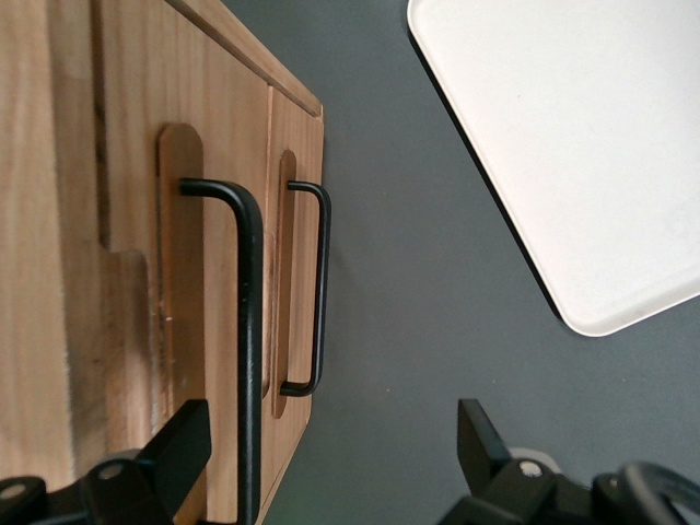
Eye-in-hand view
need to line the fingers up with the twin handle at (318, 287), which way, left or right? left
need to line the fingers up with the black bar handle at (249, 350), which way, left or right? left
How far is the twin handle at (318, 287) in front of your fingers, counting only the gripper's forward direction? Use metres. 0.18 metres
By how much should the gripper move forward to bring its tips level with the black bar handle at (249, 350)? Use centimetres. 2 centimetres
